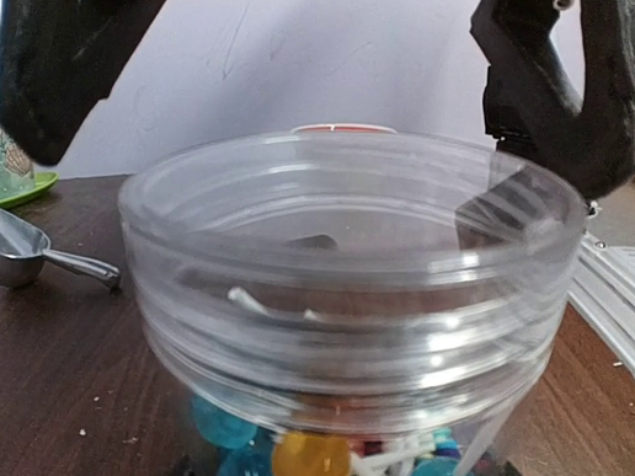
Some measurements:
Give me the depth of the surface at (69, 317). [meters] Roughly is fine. Roughly 0.23 metres.
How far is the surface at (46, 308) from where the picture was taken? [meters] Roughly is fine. Roughly 0.24 metres.
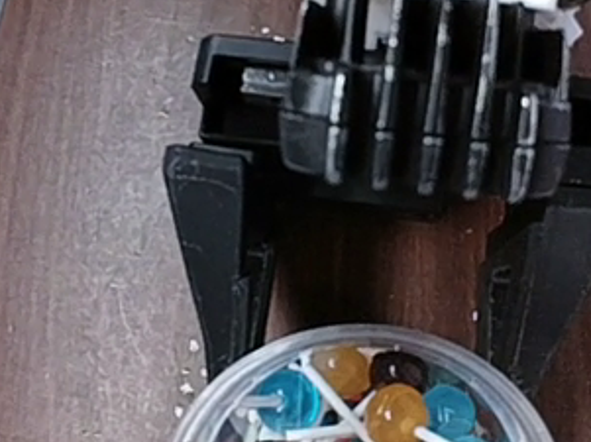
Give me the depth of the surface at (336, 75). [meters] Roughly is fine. Roughly 0.11 metres.
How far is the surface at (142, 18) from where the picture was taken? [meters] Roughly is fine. Roughly 0.25 metres.
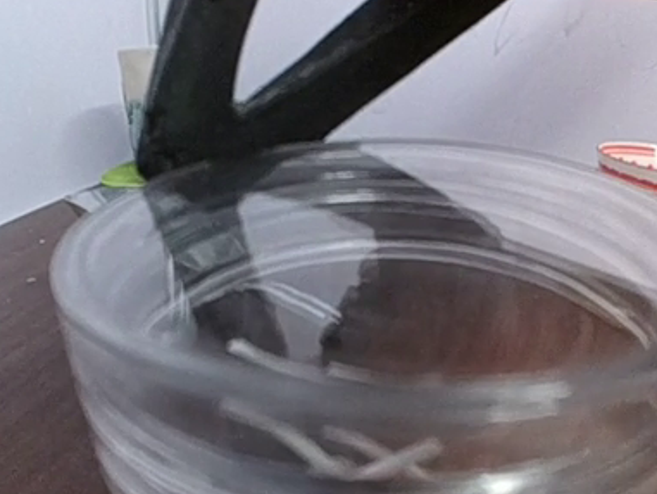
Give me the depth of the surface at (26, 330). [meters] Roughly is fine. Roughly 0.30 metres.
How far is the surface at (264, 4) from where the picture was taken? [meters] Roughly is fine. Roughly 0.65 metres.
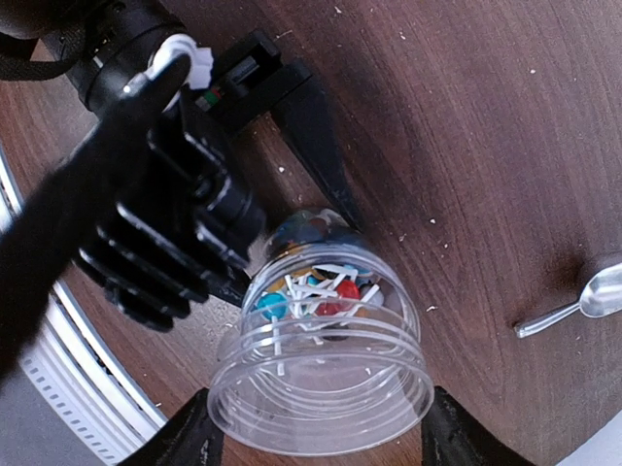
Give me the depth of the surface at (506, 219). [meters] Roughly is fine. Roughly 0.22 metres.
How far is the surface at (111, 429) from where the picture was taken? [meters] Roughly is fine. Roughly 0.24 metres.
